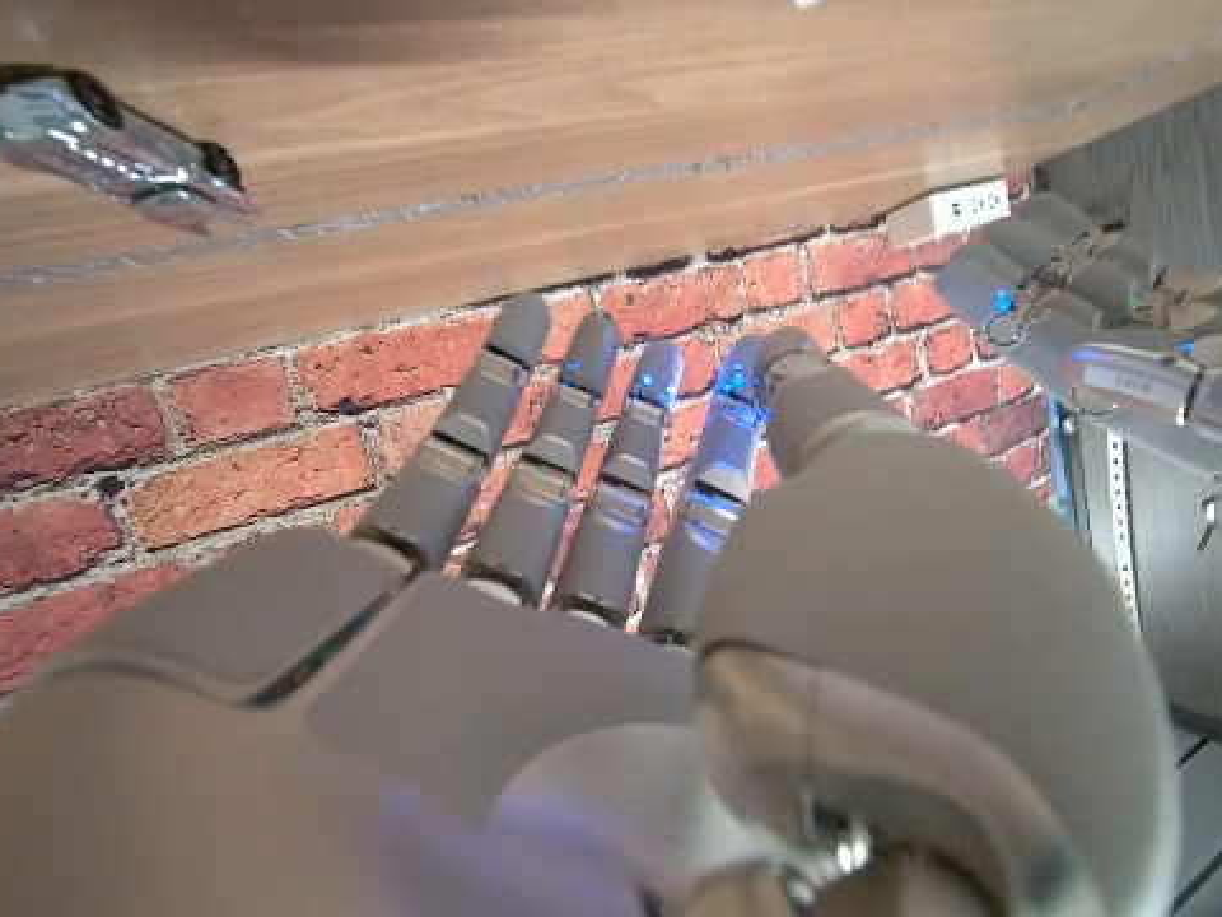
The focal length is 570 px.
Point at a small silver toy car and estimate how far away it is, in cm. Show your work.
Position in the image: (100, 146)
Endpoints: (89, 187), (123, 102)
Size in the image = √((123 − 89)² + (187 − 102)²) = 92 px
Real size ≈ 2.5 cm
Distance = focal length × real size ÷ size in the image = 570 × 2.5 ÷ 92 = 15.5 cm
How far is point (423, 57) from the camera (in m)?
0.175
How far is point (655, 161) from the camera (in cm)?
32.0
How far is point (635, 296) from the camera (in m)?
0.627
